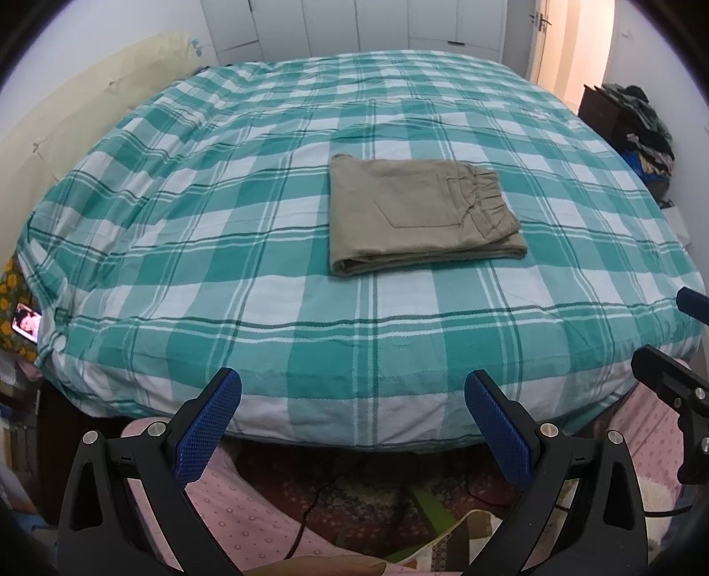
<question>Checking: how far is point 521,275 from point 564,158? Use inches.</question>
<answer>about 19.1 inches</answer>
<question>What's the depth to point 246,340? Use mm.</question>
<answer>about 319 millimetres</answer>
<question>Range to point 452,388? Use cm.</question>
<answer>about 26.3 centimetres</answer>
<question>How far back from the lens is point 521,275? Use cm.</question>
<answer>about 33.3 centimetres</answer>
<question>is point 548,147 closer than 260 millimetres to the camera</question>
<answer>no</answer>
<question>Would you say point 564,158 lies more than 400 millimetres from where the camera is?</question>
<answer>yes</answer>
